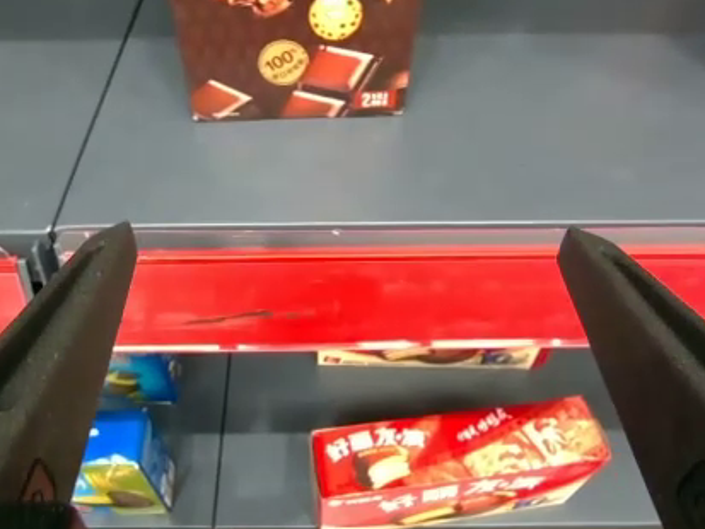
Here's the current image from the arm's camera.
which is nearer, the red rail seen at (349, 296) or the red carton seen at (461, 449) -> The red rail
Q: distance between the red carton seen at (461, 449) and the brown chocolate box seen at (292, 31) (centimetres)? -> Approx. 35.2 cm
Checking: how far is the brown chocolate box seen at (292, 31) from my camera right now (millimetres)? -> Approx. 205 mm
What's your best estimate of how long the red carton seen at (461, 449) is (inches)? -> Approx. 8.9 in
